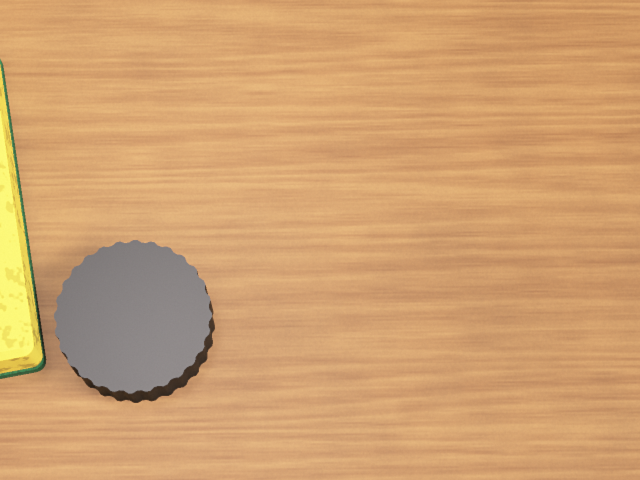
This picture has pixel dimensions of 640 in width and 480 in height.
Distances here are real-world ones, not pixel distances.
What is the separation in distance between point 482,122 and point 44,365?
15.7cm

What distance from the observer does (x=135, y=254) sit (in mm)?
461

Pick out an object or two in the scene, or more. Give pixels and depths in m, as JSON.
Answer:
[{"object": "cap", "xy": [135, 321], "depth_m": 0.455}]

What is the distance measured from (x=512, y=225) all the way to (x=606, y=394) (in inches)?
2.35

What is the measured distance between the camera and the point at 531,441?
0.460m

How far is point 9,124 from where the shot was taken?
48.4 centimetres

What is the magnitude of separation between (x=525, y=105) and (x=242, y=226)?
9.9 centimetres

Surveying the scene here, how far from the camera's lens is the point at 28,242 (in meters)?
0.475

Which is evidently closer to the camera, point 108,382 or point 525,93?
point 108,382

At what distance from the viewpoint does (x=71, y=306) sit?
17.97 inches

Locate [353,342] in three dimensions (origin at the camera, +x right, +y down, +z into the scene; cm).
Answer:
(1.0, 3.1, 46.9)

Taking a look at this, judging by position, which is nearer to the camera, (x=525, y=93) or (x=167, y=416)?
(x=167, y=416)

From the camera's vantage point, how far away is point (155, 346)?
1.486ft

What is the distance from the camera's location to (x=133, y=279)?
1.506 ft

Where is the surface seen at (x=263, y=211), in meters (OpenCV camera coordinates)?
(-0.018, -0.009, 0.481)

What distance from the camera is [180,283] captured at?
459mm
